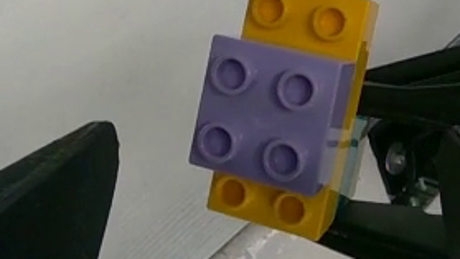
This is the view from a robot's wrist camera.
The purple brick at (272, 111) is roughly 34 millimetres across.
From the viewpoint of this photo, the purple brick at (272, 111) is 154 millimetres away.
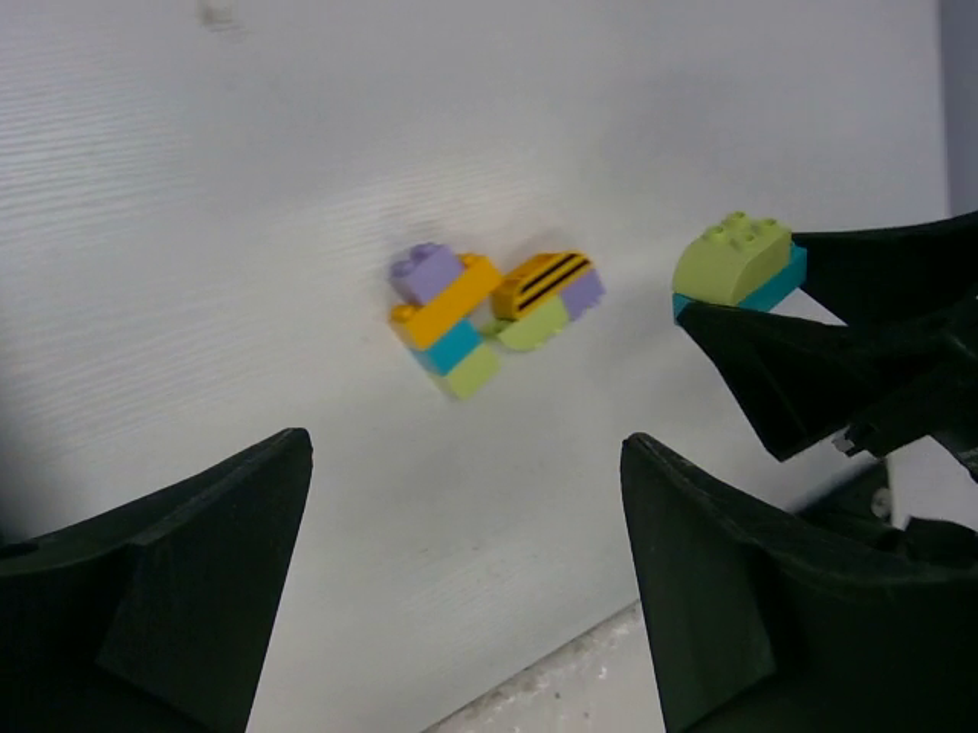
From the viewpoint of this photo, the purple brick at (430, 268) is 324 millimetres away.
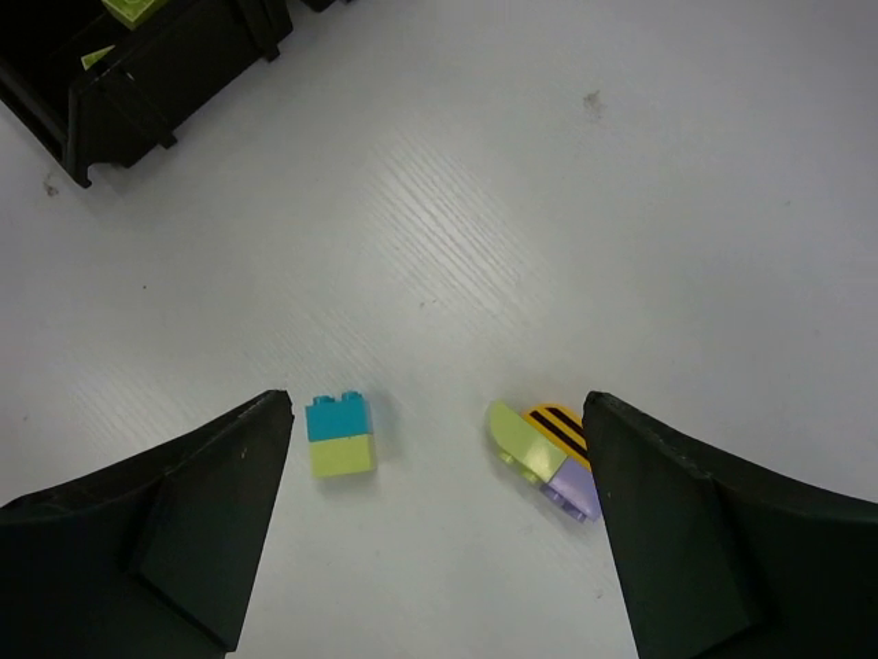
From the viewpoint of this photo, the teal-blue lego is 287 millimetres away.
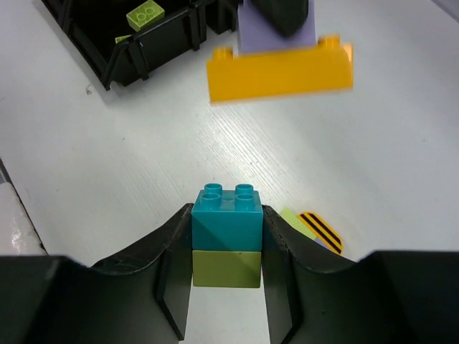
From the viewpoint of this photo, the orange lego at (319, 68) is 120 millimetres away.
